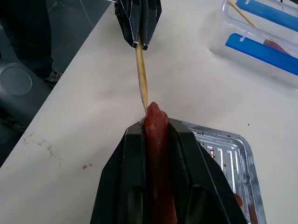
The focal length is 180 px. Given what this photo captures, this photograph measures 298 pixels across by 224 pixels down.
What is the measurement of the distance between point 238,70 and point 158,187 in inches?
11.87

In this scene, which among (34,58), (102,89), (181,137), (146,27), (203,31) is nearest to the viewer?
(181,137)

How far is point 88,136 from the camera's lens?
201 millimetres

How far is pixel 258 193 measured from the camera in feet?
0.592

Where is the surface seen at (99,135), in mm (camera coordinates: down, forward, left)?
(27, 203, 52)

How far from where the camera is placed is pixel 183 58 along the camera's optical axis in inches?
11.61

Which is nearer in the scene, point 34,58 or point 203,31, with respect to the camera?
point 203,31

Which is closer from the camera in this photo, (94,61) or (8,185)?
(8,185)

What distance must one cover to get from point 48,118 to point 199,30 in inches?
11.64

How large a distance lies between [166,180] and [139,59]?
0.087 metres

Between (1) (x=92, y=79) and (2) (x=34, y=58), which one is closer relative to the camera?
(1) (x=92, y=79)

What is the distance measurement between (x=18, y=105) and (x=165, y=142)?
0.373m

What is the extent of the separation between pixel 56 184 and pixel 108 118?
85 millimetres

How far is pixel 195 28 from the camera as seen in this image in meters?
0.343

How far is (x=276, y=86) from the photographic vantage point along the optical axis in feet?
1.029

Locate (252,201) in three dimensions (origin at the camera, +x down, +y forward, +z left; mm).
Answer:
(88, 177, -103)

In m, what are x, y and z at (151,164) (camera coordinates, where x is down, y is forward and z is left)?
(0.022, 0.076, -0.002)

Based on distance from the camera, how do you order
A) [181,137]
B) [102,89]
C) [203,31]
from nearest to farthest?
[181,137] → [102,89] → [203,31]

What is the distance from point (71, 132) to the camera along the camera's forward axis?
0.200m

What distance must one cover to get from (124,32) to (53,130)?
0.130 m

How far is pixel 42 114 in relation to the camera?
0.200 meters

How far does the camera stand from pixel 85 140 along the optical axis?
0.198 meters

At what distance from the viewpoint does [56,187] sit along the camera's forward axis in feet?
0.555
